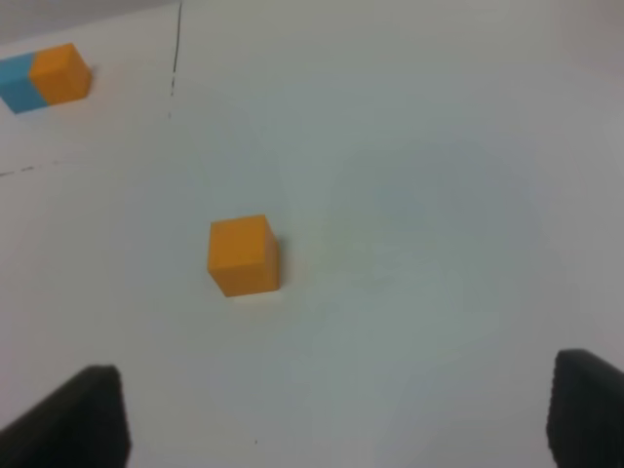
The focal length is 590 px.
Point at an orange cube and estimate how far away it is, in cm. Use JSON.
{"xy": [244, 249], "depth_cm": 34.9}
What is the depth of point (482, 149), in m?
0.412
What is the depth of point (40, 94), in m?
0.510
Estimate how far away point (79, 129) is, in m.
0.494
